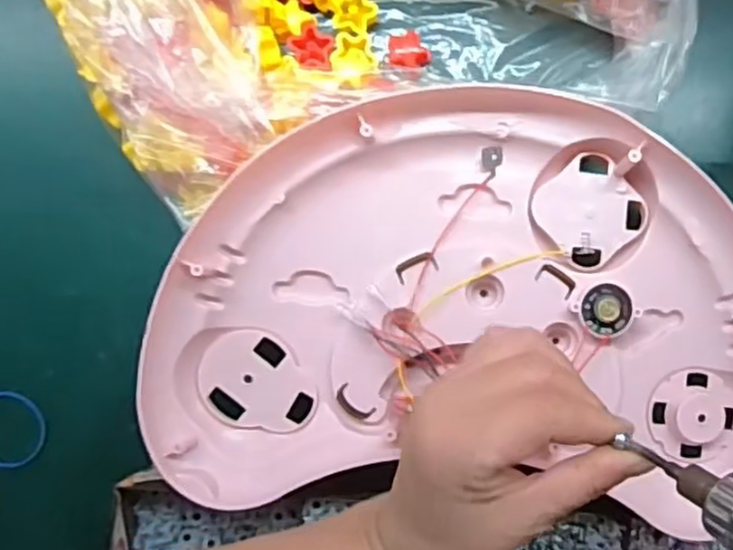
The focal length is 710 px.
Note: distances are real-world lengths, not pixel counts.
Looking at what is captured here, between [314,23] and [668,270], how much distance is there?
0.25 metres

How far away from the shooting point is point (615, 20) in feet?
1.35

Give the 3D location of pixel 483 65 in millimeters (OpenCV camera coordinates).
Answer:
(74, -127, 441)

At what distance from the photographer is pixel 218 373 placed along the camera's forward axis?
40.8 cm

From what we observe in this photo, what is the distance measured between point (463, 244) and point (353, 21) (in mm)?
151

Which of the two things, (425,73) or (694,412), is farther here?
(425,73)

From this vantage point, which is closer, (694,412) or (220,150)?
(694,412)

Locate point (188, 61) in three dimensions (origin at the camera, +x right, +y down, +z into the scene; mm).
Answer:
(-86, -106, 394)

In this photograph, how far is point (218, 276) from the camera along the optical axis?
0.41 meters

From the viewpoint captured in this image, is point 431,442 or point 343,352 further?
point 343,352

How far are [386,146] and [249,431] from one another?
17.3 cm

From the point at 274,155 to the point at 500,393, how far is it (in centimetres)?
18.6

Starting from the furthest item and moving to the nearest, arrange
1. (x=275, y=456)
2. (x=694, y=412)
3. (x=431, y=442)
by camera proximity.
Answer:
(x=275, y=456) > (x=694, y=412) > (x=431, y=442)

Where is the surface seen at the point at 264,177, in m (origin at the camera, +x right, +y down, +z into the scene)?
(-0.050, -0.049, 0.391)

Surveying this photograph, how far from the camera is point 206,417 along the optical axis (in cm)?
40.3

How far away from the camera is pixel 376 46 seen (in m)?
0.45

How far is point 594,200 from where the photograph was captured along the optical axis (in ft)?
1.29

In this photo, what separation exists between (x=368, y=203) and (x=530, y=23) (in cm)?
15.8

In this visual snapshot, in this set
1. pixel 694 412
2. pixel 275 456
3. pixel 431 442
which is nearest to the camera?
pixel 431 442

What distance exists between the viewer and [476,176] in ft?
1.30

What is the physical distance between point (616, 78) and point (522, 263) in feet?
0.41

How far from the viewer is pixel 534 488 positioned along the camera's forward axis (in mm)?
272

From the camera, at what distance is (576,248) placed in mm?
387
